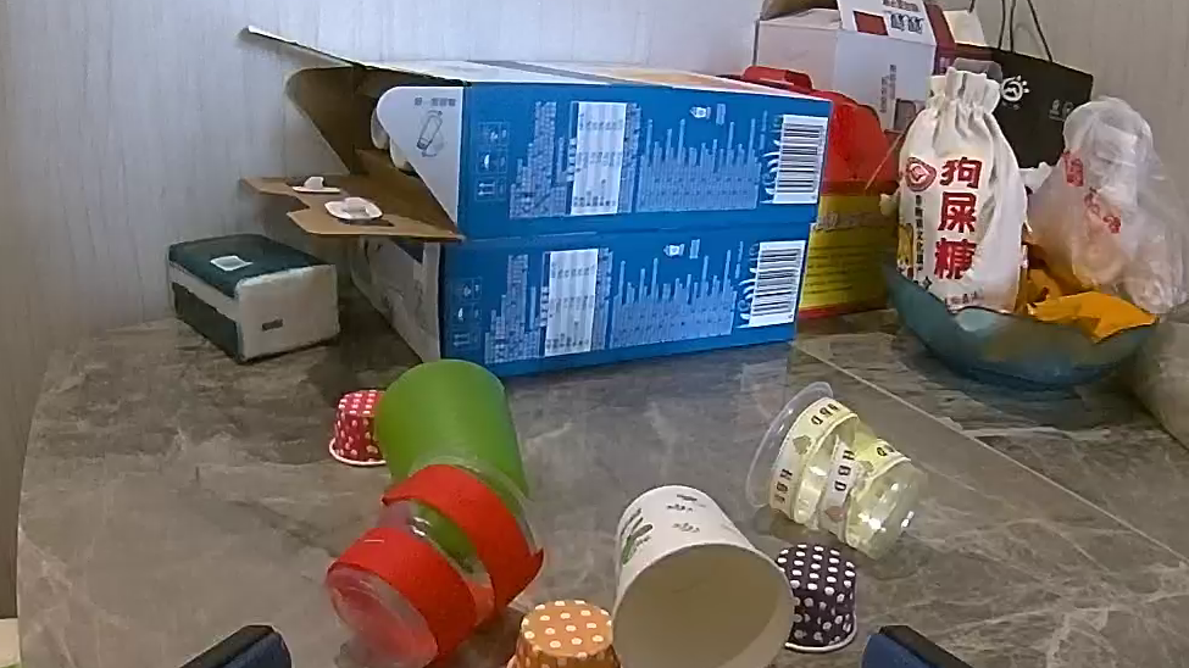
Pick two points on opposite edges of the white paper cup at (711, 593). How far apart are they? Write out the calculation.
True size ≈ 6.8 cm
Opposite edges: (616, 590), (791, 596)
Apparent size = √((791 - 616)² + (596 - 590)²) = 175 px
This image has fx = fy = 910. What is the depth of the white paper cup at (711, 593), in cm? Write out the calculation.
Distance from the camera = focal length · true size / apparent size = 910 · 6.8 / 175 = 35.4 cm
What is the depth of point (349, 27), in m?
0.723
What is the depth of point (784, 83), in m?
0.794
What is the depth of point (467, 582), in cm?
34.9
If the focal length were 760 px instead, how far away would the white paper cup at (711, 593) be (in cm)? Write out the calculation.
Distance from the camera = focal length · true size / apparent size = 760 · 6.8 / 175 = 29.5 cm
